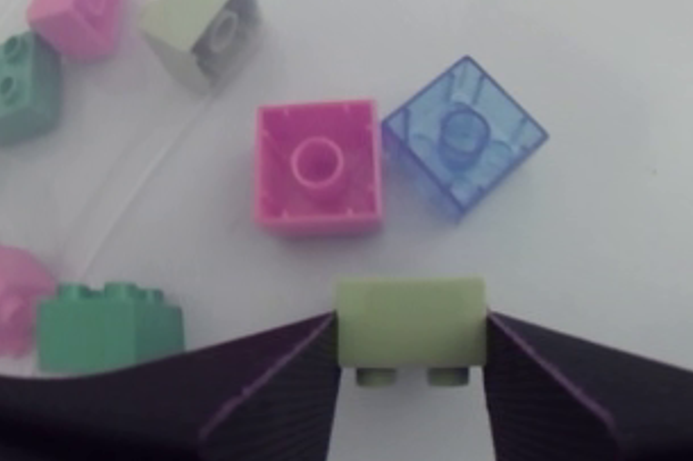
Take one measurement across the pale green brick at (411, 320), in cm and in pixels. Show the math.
True span ≈ 1.8 cm
Opposite edges: (411, 280), (411, 369)
Span in the image = 369 - 280 = 89 px
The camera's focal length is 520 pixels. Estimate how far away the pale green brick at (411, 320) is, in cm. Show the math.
Distance from the camera = focal length × true span / span in the image = 520 × 1.8 / 89 = 10.5 cm
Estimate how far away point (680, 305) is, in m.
0.14
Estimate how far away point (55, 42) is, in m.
0.14
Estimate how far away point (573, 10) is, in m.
0.17
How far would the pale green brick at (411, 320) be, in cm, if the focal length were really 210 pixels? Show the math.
Distance from the camera = focal length × true span / span in the image = 210 × 1.8 / 89 = 4.2 cm
